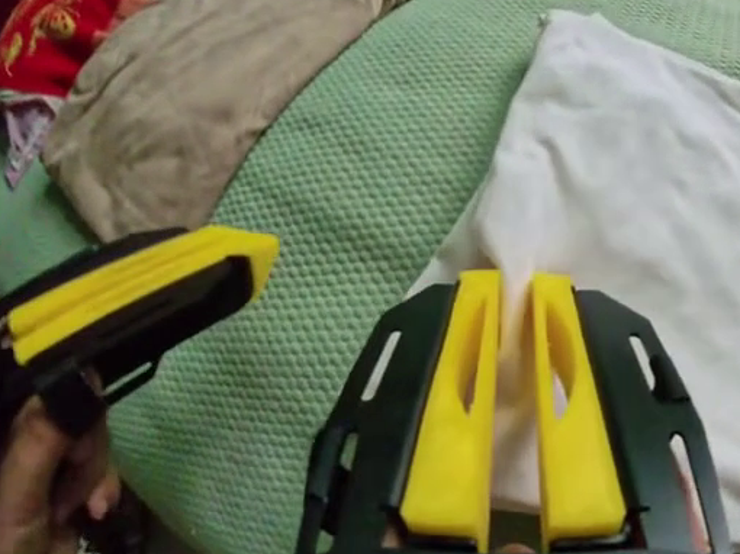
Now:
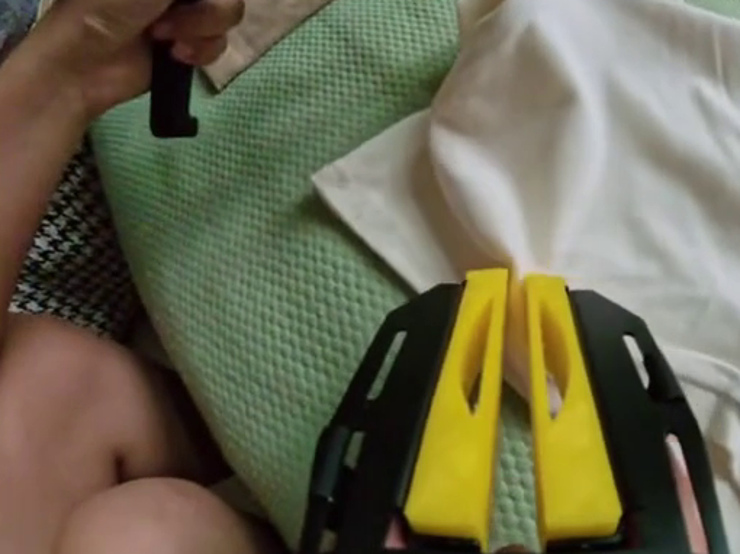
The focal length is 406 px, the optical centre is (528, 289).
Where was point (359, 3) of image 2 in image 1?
[281, 150]
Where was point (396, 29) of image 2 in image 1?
[341, 175]
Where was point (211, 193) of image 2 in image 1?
[217, 428]
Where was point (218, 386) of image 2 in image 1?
out of view
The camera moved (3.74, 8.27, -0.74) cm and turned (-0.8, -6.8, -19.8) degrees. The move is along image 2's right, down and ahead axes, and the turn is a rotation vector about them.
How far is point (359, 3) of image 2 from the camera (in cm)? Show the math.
In image 1: (281, 150)
Lens distortion: too large to triangulate
Estimated depth ≈ 26.5 cm
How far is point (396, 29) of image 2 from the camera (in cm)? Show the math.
In image 1: (341, 175)
Lens distortion: too large to triangulate
Estimated depth ≈ 25.4 cm
